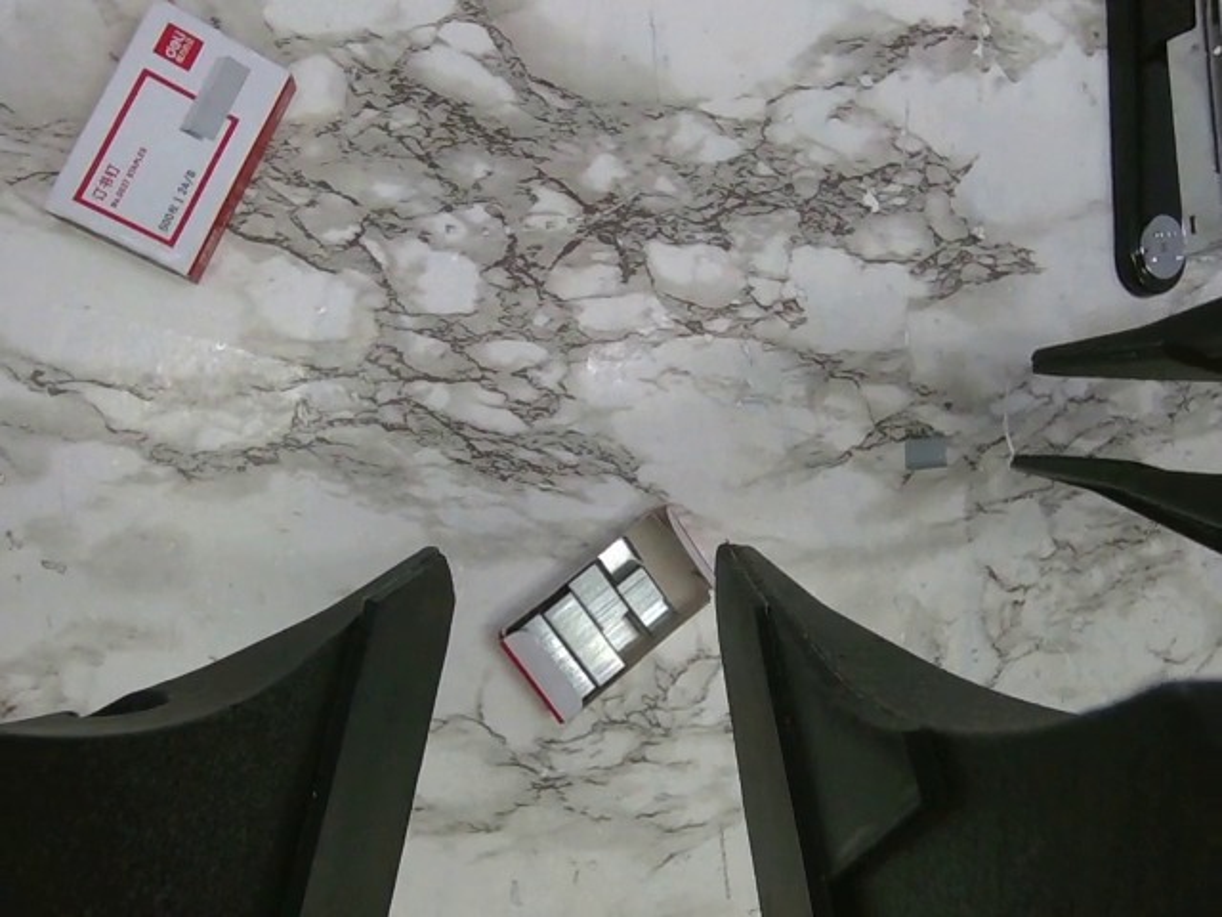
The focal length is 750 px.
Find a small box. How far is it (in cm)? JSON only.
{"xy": [646, 583], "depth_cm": 26.7}
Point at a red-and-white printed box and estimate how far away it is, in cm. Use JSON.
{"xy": [176, 138], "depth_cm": 21.2}
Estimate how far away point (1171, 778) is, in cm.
3.4
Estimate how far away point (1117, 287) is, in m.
0.34
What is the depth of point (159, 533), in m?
0.23
